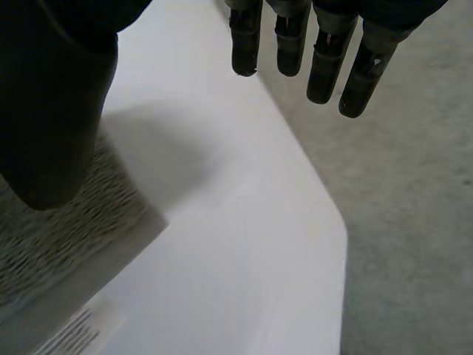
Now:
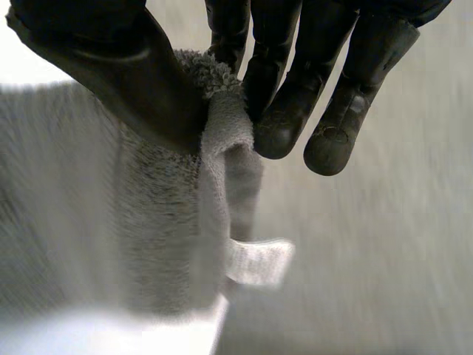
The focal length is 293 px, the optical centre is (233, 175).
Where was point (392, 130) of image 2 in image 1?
out of view
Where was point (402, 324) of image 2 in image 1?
out of view
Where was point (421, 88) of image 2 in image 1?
out of view
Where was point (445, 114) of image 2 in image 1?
out of view
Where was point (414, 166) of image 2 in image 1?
out of view
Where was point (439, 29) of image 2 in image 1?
out of view
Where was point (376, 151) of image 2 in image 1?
out of view
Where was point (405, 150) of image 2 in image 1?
out of view
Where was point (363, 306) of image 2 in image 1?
out of view
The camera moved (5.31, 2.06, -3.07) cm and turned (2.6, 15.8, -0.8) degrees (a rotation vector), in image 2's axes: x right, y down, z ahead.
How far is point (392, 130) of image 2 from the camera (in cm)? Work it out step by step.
In image 1: out of view, so can't triangulate
Depth by eye ~ 53.2 cm
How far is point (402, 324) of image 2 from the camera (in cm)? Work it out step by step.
In image 1: out of view, so can't triangulate
Depth by eye ~ 67.9 cm
